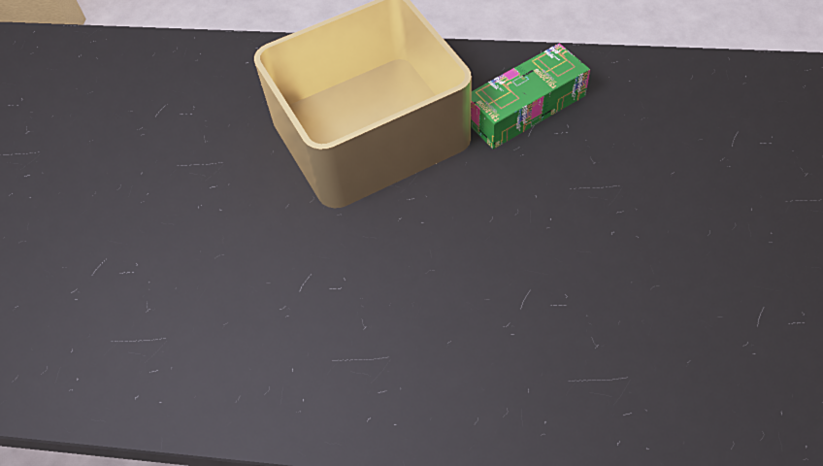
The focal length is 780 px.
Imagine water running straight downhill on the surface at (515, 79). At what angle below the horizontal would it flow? 0 deg
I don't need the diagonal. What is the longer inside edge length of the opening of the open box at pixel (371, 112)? 7 inches
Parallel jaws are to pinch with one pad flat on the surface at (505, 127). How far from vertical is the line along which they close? 90 deg
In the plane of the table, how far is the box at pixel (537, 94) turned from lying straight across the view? 34 deg
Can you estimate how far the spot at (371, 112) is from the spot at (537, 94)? 8 inches
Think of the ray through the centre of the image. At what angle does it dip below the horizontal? 56 deg
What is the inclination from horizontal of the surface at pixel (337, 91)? 0 deg
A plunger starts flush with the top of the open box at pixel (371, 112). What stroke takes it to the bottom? 4 inches
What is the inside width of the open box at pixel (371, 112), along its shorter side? 6 inches
